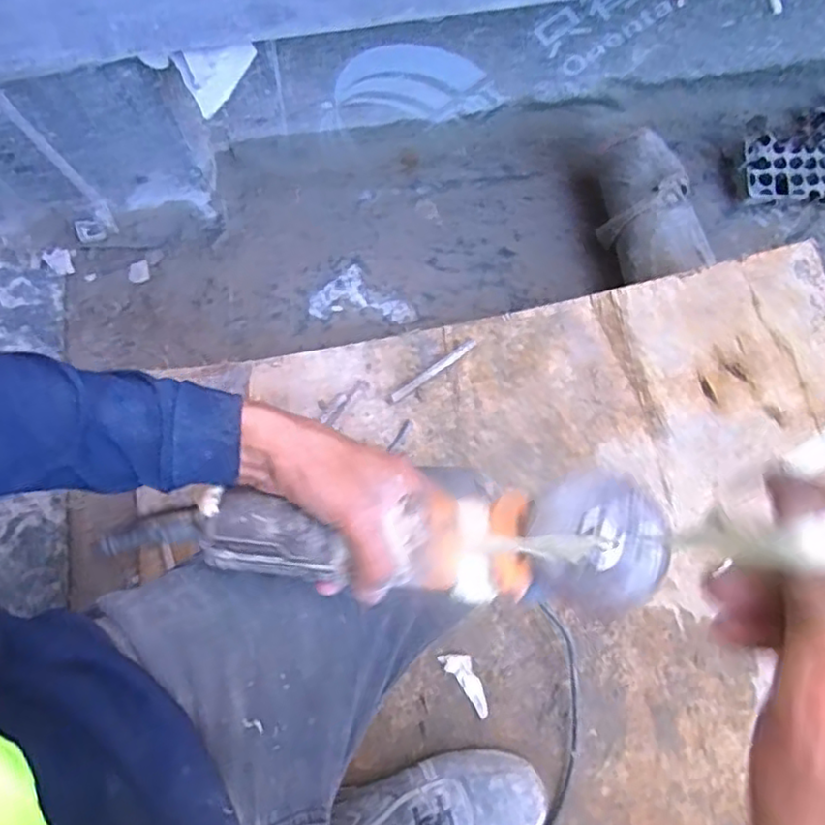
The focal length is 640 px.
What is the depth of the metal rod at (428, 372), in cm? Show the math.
Opposite edges: (389, 402), (476, 341)
Real size ≈ 13.2 cm
Apparent size = sqrt((476 - 389)^2 + (402 - 341)^2) = 106 px
Depth = focal length * real size / apparent size = 640 * 13.2 / 106 = 79.7 cm
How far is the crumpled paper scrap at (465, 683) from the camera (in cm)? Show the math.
Opposite edges: (439, 655), (486, 718)
Real size ≈ 8.8 cm
Apparent size = sqrt((486 - 439)^2 + (718 - 655)^2) = 79 px
Depth = focal length * real size / apparent size = 640 * 8.8 / 79 = 71.3 cm
